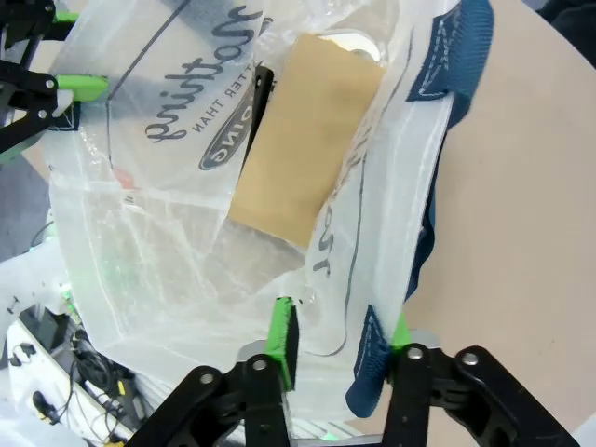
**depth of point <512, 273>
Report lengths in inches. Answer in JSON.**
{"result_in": 13.5}

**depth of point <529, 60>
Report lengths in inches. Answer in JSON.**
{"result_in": 11.4}

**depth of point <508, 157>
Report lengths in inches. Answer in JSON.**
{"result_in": 12.7}

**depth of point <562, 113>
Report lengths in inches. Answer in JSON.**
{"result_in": 11.4}

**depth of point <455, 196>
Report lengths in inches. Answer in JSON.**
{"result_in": 13.7}

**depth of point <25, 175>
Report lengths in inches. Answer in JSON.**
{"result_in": 53.4}

